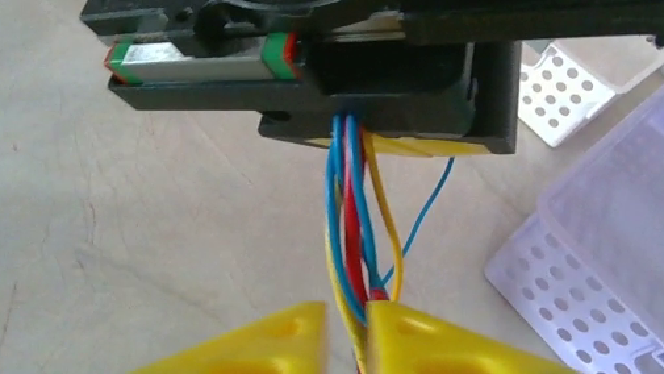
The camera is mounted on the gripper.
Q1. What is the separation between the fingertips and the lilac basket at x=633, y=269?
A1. 0.369 m.

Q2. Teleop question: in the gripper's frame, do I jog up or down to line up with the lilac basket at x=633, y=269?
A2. Down.

